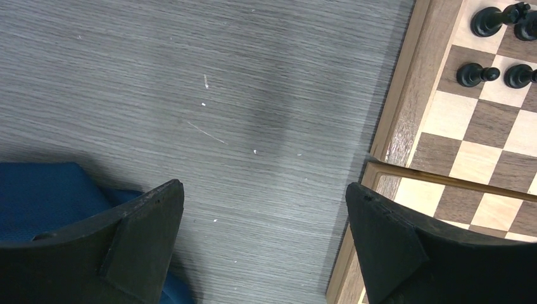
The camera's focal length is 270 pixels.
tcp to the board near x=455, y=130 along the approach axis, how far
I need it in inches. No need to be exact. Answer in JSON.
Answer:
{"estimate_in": 2}
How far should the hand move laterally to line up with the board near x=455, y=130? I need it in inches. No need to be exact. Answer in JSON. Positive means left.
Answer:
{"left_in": -5}
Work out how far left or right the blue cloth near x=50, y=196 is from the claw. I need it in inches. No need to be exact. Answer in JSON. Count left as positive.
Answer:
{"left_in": 6}
